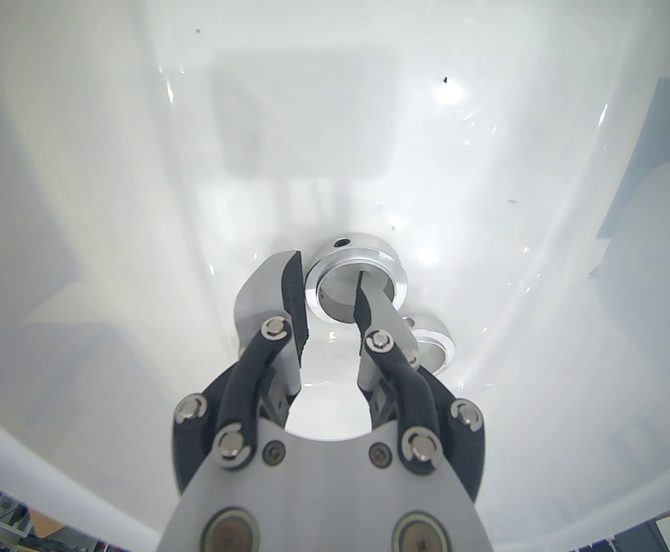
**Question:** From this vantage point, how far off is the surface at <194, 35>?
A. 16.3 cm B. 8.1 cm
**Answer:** B.

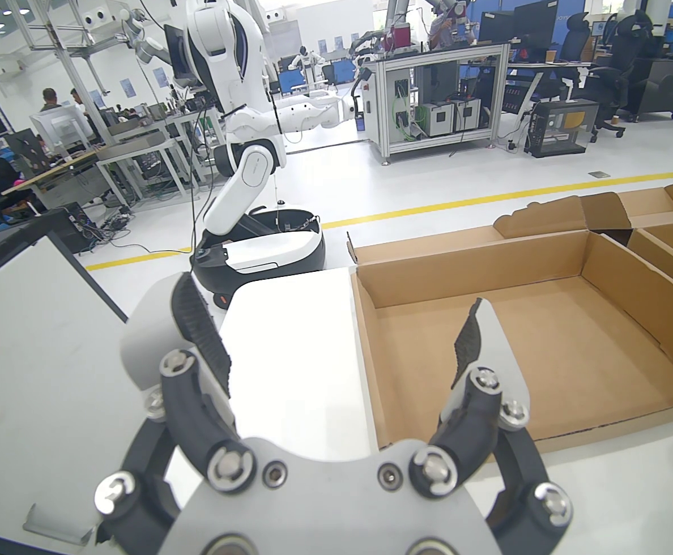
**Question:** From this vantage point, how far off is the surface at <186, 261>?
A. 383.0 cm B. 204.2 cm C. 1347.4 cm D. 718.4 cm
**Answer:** B.

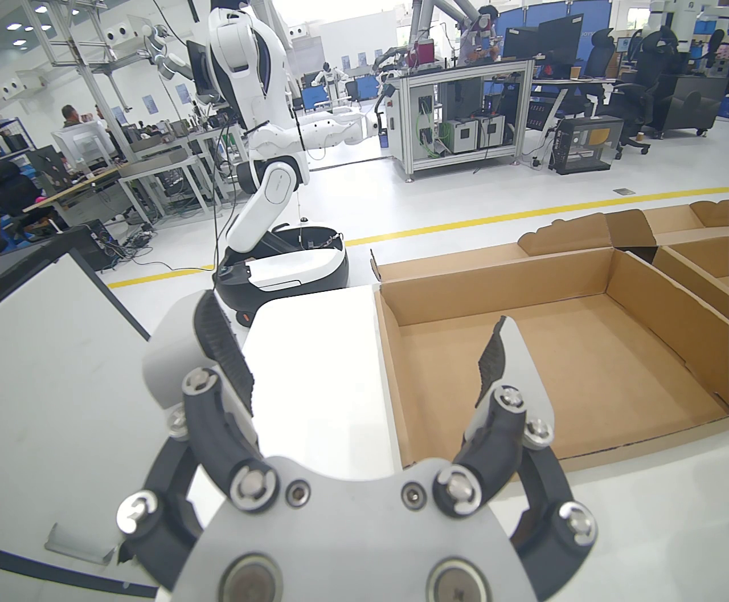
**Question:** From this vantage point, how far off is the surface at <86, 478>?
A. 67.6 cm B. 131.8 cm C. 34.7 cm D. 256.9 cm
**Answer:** C.

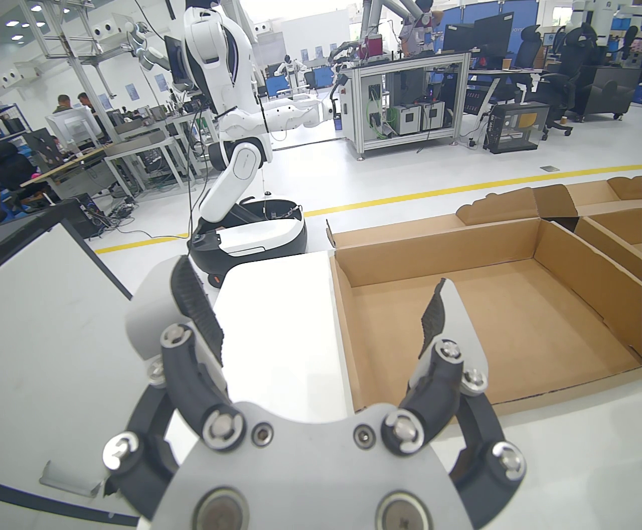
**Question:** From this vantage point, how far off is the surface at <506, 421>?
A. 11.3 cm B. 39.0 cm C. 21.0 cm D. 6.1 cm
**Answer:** C.

